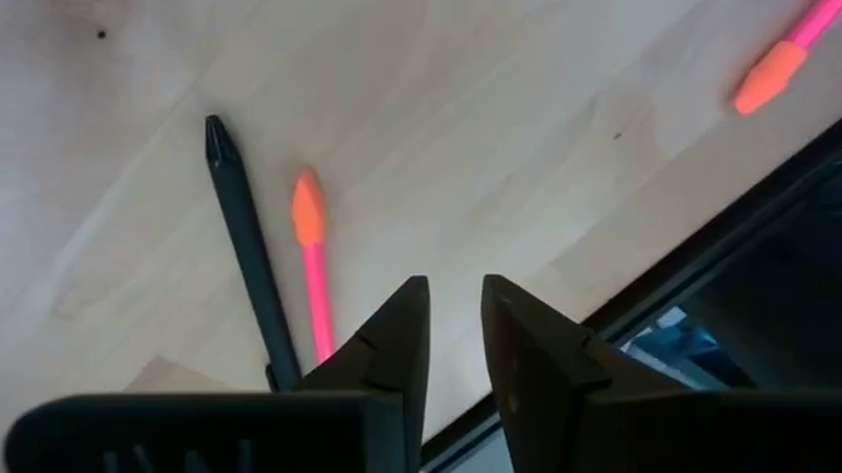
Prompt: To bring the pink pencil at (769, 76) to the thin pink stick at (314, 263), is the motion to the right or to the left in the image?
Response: left

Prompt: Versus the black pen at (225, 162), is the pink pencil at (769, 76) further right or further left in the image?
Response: right

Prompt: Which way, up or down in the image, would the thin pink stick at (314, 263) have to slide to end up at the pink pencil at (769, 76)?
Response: up

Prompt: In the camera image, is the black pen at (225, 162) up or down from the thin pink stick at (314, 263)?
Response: up

